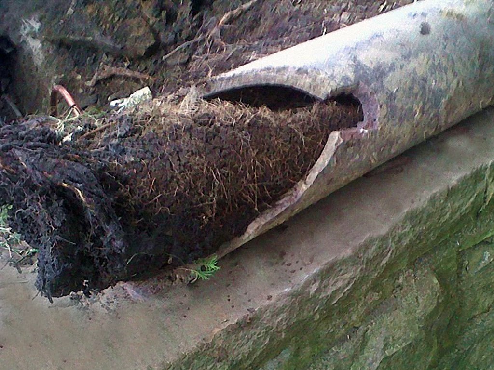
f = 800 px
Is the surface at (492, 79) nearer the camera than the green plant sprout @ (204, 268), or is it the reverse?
In the depth comparison of the surface at (492, 79) and the green plant sprout @ (204, 268), the closer one is the green plant sprout @ (204, 268).
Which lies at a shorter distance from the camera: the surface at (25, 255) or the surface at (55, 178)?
Between the surface at (25, 255) and the surface at (55, 178), the one more in the foreground is the surface at (55, 178).
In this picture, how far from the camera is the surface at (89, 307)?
The surface at (89, 307) lies at roughly 87.9 cm from the camera.
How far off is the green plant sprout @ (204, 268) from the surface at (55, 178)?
A string stretched from the surface at (55, 178) to the green plant sprout @ (204, 268) would measure 21.0 cm.
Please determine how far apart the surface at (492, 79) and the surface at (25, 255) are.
A string stretched from the surface at (492, 79) to the surface at (25, 255) would measure 66.3 cm.
